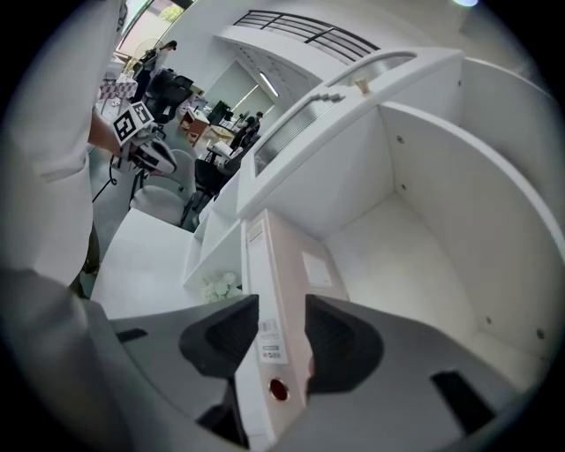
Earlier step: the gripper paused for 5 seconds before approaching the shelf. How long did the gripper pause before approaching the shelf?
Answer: 5 seconds
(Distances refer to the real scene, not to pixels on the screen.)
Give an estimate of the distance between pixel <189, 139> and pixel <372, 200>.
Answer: 378.4 centimeters
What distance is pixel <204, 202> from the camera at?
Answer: 173.0 centimeters
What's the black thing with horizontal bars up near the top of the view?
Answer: A metal railing
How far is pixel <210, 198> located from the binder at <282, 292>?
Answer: 203.9 centimeters
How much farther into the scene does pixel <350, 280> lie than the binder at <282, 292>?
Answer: 15.0 centimeters
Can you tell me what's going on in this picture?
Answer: A gripper is holding a pale file box or binder by a white shelf unit, with people and desks in an office behind.
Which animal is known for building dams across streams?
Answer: Beavers are known for building dams across streams.
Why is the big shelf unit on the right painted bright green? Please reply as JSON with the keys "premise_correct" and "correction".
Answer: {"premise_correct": false, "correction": "The shelf unit on the right is white, not bright green."}
